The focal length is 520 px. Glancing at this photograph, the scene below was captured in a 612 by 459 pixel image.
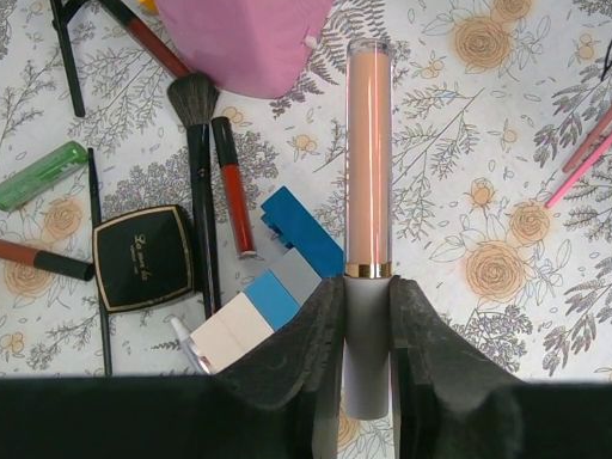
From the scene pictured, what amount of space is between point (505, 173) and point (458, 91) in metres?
0.07

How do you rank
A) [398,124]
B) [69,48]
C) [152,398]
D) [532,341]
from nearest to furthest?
[152,398], [532,341], [398,124], [69,48]

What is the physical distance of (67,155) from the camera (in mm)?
391

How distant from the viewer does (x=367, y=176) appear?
0.461 feet

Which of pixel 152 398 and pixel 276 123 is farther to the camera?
pixel 276 123

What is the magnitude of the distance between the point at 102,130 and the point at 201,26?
12.4 cm

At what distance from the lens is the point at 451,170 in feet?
1.16

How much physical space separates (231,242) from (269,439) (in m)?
0.33

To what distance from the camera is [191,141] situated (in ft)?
1.25

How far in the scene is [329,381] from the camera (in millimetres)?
74

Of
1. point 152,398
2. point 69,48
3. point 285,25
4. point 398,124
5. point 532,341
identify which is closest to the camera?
point 152,398

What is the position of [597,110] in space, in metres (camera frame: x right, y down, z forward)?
(0.210, -0.086, 0.343)

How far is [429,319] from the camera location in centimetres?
10.3

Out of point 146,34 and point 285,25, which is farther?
point 146,34

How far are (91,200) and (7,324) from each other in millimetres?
102

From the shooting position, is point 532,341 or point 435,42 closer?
point 532,341

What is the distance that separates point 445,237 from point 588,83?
15.8 centimetres

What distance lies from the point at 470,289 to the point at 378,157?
0.734 feet

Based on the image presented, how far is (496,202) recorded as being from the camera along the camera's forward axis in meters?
0.34

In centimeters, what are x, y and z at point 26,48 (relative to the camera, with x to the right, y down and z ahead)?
(-21.5, -14.2, 43.3)

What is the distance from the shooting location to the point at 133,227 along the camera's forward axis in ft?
1.20

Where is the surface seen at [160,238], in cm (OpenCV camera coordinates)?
(-9.5, 0.6, 36.1)

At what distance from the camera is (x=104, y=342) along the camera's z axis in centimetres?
37.2
